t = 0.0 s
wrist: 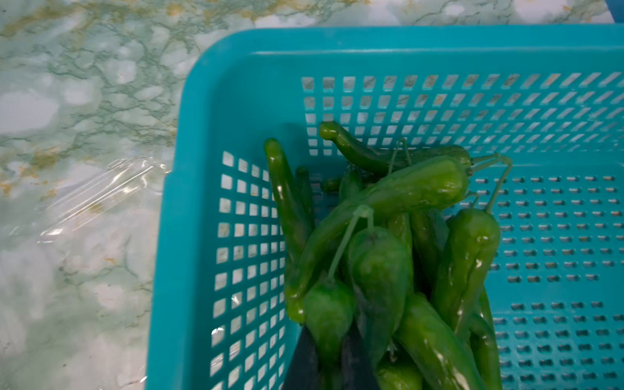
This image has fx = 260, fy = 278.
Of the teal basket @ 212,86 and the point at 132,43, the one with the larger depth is the point at 132,43.
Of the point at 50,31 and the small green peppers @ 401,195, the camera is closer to the small green peppers @ 401,195.
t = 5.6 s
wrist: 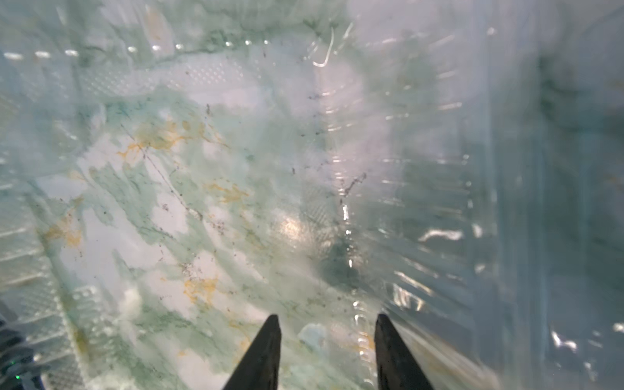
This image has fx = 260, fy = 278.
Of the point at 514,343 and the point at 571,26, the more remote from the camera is the point at 514,343.
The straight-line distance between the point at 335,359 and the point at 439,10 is 5.2 inches.
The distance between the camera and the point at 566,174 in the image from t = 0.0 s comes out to 8.1 inches.
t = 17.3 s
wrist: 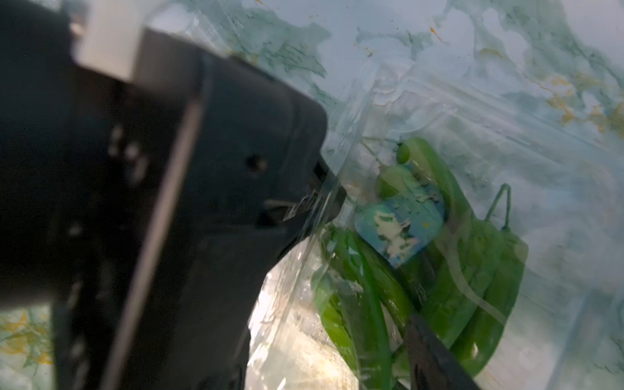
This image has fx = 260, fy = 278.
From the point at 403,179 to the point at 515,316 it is 4.5 inches.
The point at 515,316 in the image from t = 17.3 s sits 6.7 inches from the camera.
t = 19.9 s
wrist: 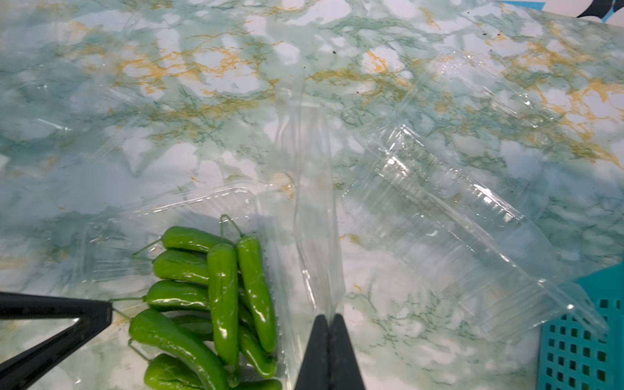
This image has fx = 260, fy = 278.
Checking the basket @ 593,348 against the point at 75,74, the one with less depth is the basket @ 593,348.
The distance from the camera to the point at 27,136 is 11.0 inches.
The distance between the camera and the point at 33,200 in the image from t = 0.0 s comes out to 8.5 inches.
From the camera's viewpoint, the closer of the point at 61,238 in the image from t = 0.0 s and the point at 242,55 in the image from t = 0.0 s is the point at 242,55 in the image from t = 0.0 s.
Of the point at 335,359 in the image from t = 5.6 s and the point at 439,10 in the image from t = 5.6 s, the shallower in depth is the point at 439,10 in the image from t = 5.6 s.
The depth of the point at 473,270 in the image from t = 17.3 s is 5.4 inches.
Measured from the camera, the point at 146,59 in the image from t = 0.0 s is 9.2 inches away.
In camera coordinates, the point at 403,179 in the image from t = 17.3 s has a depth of 6.2 inches.
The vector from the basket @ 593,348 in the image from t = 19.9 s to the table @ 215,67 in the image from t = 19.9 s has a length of 16.1 inches.
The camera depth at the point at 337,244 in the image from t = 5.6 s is 4.2 inches.
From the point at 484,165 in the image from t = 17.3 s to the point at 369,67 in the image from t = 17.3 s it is 4.0 inches.
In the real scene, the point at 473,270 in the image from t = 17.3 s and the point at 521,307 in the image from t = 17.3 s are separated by 2.8 inches, point to point.
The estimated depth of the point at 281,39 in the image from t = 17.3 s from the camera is 7.2 inches.
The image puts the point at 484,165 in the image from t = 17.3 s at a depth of 6.8 inches.
